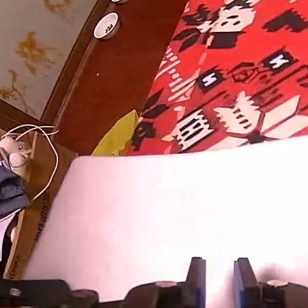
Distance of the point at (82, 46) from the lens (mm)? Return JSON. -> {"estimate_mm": 1519}
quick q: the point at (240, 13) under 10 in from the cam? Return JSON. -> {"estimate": false}
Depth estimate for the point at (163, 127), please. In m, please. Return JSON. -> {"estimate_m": 0.370}
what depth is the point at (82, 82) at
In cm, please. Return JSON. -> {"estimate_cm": 144.1}
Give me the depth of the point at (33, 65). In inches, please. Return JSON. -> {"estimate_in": 54.8}
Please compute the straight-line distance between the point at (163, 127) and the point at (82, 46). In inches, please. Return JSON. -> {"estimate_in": 49.8}
